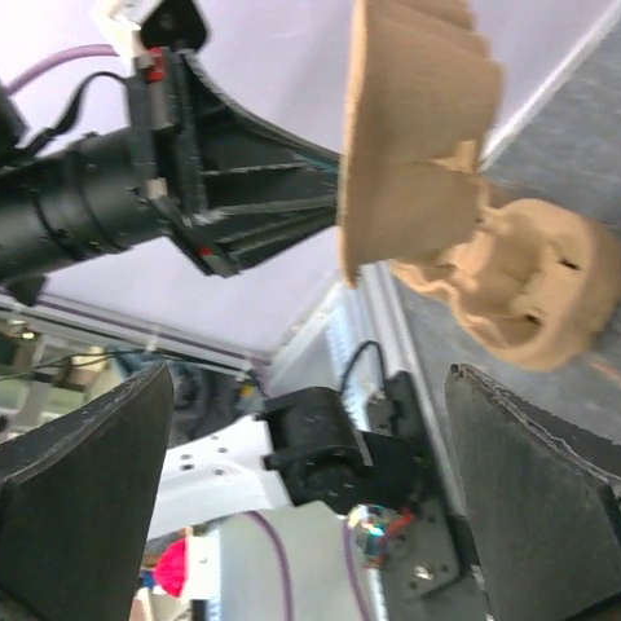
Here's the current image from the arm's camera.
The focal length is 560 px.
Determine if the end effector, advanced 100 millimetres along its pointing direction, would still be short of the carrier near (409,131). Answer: No
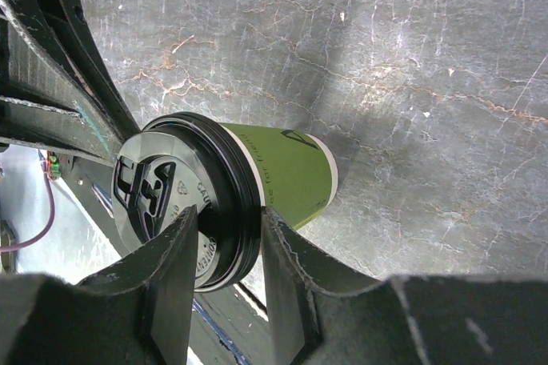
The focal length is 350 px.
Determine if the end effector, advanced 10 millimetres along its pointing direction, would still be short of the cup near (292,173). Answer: Yes
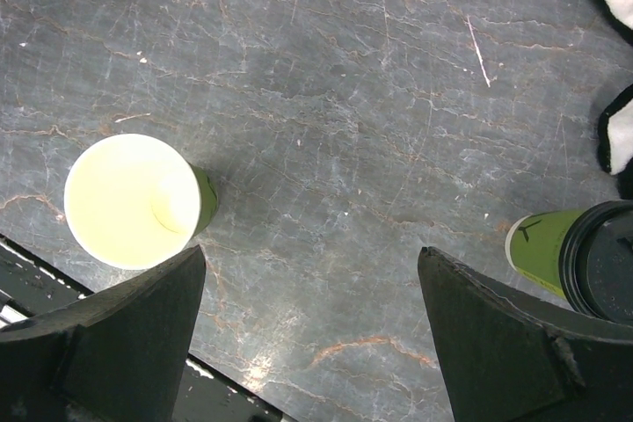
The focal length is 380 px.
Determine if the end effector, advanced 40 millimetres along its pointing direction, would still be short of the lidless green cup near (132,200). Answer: Yes
